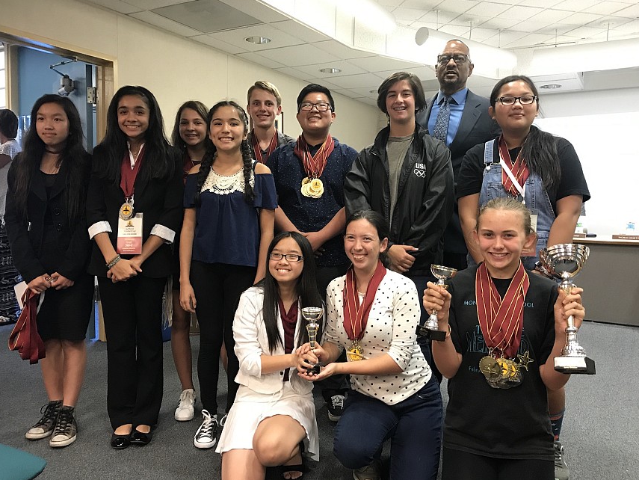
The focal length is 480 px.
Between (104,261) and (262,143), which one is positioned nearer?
(104,261)

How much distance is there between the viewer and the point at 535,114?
7.59ft

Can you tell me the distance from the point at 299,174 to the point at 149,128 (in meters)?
0.85

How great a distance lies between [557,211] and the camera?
7.46 feet

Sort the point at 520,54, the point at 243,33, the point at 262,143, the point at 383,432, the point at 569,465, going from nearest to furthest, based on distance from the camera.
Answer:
1. the point at 383,432
2. the point at 569,465
3. the point at 262,143
4. the point at 243,33
5. the point at 520,54

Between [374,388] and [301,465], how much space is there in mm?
523

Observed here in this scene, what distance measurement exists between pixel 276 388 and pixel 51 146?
178 cm

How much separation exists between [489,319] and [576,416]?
1.89 metres

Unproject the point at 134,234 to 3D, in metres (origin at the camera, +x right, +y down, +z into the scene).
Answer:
(-0.97, -0.03, 2.53)

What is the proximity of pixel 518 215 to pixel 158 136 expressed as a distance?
6.17 feet

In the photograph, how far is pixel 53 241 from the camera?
2584 mm

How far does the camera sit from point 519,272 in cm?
177

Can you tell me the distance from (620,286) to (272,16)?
16.2ft

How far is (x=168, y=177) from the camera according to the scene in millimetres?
2611

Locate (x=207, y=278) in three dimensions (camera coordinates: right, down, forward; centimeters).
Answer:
(-59, 20, 254)

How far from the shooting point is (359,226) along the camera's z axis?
215 cm

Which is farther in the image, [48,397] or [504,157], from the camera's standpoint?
[48,397]

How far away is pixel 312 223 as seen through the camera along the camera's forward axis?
2722 mm

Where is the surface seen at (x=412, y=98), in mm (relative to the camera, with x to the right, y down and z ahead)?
(487, -745, 2545)

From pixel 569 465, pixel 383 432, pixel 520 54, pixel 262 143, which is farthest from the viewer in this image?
pixel 520 54

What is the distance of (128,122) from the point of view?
2.55 metres

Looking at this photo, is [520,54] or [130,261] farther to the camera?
[520,54]

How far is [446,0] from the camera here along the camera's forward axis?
559cm
